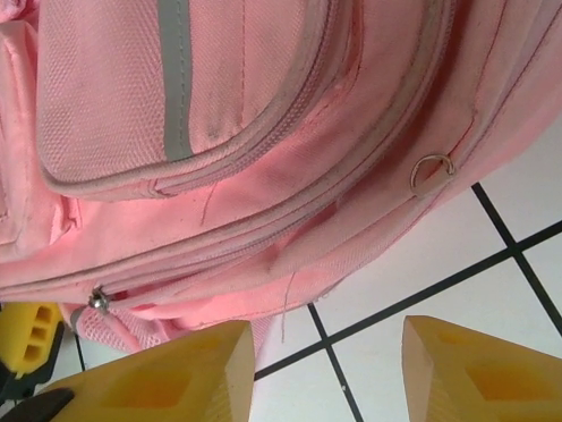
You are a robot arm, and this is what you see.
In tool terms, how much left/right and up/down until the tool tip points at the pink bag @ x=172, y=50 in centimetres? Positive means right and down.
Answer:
(-5, -4)
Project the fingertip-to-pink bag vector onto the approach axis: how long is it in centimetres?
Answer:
8
